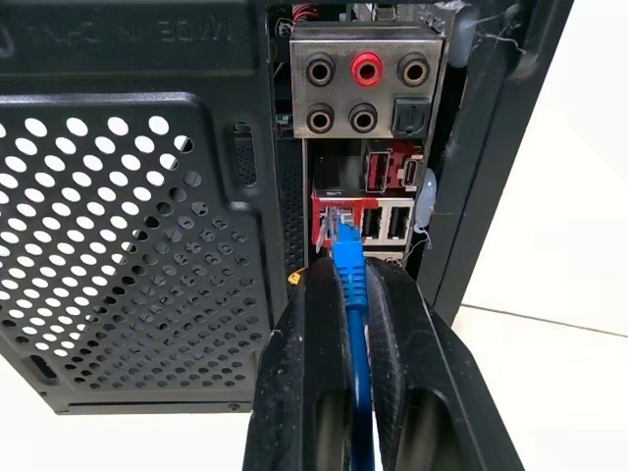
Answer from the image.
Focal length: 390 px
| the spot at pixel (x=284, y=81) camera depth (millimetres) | 104 |
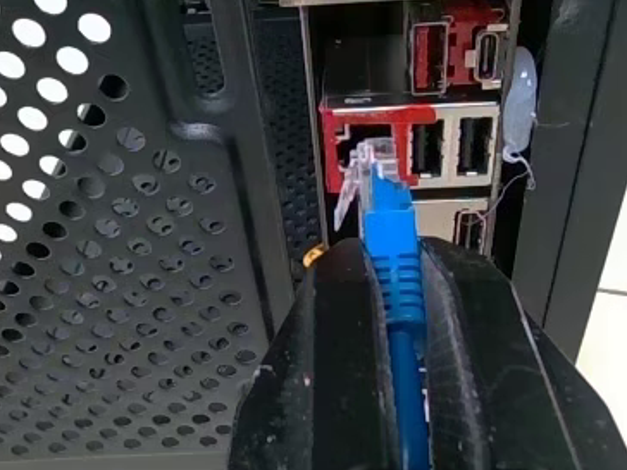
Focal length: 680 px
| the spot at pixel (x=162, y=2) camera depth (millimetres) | 104 |
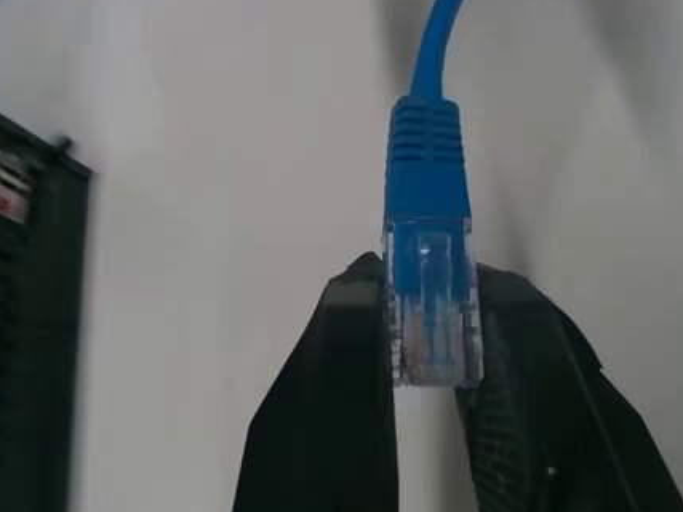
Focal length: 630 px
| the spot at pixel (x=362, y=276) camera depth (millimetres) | 89 |
